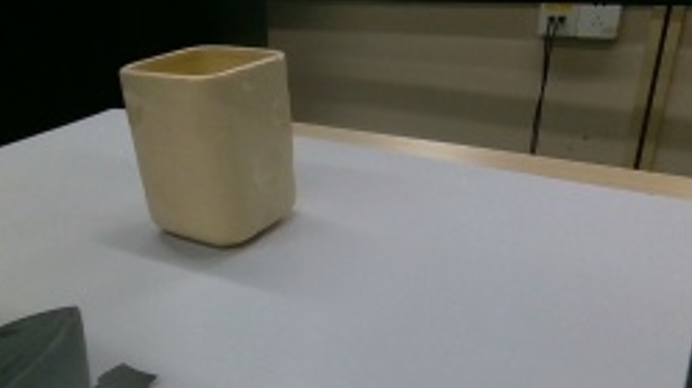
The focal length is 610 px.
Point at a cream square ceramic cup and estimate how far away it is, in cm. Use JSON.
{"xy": [207, 110], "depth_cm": 34.2}
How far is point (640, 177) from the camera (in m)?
0.51
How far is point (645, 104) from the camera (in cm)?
134.9
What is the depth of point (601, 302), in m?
0.32
